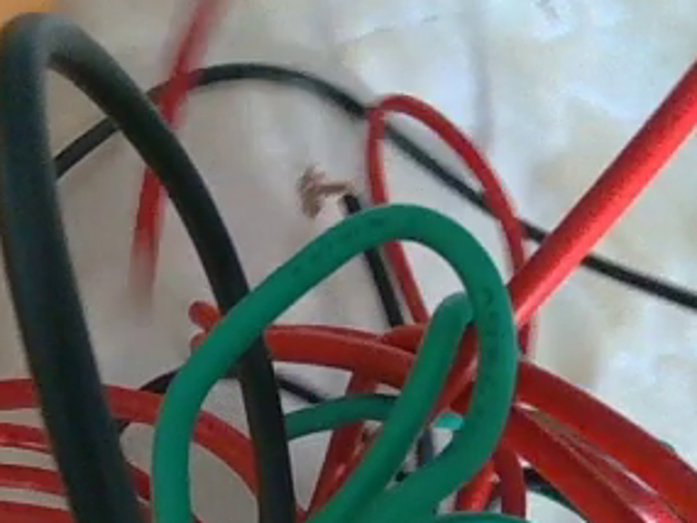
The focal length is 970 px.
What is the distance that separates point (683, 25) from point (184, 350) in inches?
6.28

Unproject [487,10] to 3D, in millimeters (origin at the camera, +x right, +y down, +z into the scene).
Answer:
(31, -56, 225)

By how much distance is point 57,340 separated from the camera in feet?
0.161

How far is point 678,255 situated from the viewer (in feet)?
0.730

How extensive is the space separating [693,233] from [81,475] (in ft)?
0.660

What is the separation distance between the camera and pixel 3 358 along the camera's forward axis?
0.151 m

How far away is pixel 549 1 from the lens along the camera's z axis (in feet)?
0.771

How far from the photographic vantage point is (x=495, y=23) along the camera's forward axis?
0.225m

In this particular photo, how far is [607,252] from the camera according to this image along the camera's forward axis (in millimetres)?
214

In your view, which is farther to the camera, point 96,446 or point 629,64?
point 629,64

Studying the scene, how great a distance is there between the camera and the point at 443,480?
72 millimetres

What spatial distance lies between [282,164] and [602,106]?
84mm

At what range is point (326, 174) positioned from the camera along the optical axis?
191mm

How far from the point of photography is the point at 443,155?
8.05 inches

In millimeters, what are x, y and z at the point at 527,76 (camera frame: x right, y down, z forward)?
(39, -41, 223)

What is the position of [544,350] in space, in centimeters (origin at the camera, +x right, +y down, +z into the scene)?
(3.9, 1.8, 19.7)

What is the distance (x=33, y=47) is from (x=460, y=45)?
168mm

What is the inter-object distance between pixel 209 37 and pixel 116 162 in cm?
3.5
